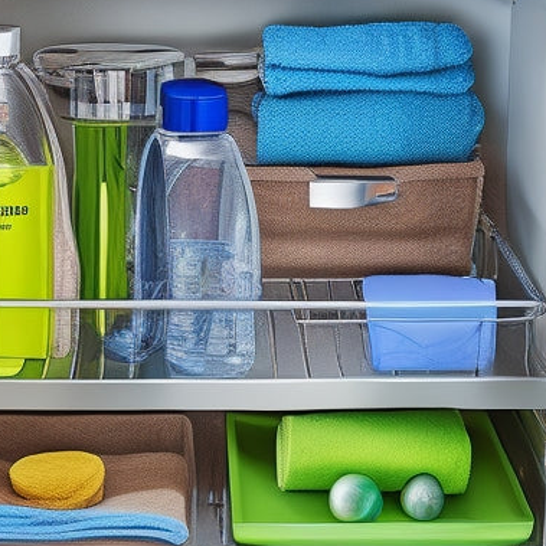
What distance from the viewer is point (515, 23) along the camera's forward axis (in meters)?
1.40

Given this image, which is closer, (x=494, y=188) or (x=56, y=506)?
(x=56, y=506)

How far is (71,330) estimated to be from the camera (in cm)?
125

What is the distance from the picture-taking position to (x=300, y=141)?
1303 mm

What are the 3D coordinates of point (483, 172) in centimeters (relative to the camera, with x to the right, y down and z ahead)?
(18, -9, 131)

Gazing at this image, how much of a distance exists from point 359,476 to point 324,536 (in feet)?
0.19

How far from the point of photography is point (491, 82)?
146cm

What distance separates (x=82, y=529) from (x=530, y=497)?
0.38 metres

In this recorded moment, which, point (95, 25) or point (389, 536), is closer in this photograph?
point (389, 536)

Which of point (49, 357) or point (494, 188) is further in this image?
point (494, 188)

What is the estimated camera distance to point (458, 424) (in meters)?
1.29

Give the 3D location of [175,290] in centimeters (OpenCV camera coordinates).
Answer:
(-8, 1, 124)

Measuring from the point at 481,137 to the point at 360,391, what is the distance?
0.39m

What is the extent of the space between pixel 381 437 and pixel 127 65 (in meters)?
0.37

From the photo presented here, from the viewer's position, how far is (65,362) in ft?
4.05

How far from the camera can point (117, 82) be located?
1.24 meters

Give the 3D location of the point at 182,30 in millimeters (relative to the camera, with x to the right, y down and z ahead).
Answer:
(-87, -232, 1458)

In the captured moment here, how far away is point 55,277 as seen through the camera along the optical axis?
123 cm

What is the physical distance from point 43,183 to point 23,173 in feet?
0.06

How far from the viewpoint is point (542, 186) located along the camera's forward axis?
126 cm

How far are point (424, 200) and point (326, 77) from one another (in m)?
0.13
